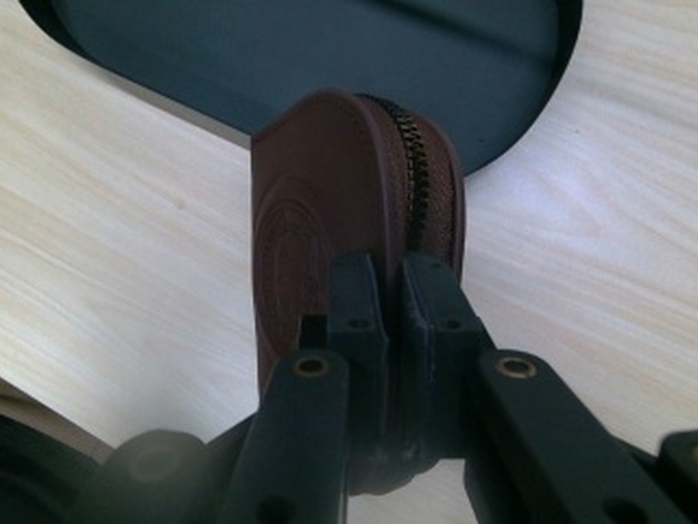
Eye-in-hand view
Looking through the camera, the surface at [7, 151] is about 278 mm away.
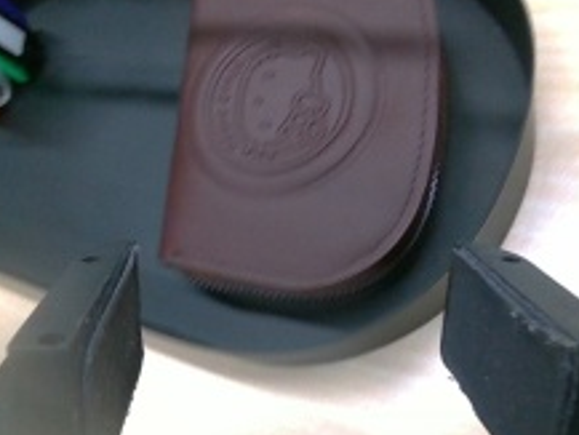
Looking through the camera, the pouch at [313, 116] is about 174 mm away.
